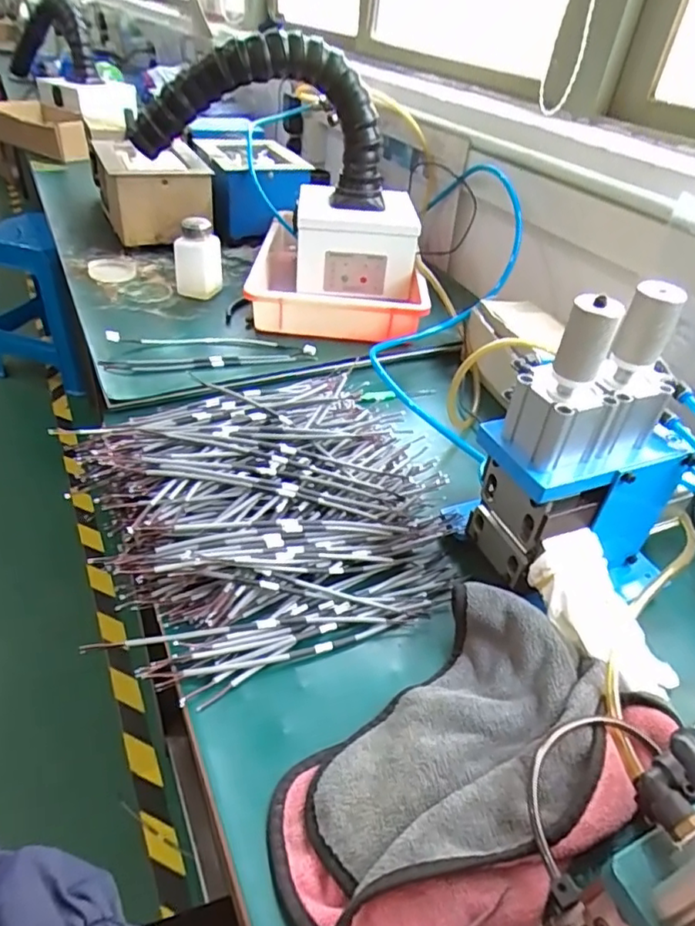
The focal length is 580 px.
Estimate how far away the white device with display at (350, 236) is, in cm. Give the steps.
Opposite edges: (296, 235), (420, 234)
Physical size ≈ 19.5 cm
Size in pixels = sqrt((420 - 296)^2 + (235 - 234)^2) = 124 px
Depth = focal length * physical size / size in pixels = 580 * 19.5 / 124 = 91.2 cm
